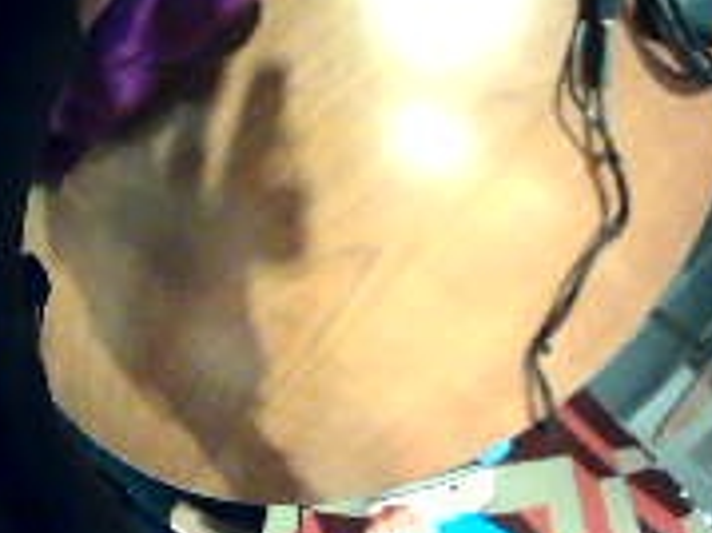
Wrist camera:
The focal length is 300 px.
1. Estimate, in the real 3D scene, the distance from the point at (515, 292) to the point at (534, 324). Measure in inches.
About 1.5 in apart.
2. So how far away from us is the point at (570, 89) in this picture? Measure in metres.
0.097 m from the camera.
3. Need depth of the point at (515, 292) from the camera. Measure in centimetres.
The point at (515, 292) sits about 15.7 cm away.
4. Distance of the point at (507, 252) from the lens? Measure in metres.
About 0.143 m from the camera.
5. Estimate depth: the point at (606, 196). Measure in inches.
It's roughly 5.0 in from the lens.
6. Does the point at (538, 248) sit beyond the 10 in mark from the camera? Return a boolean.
false
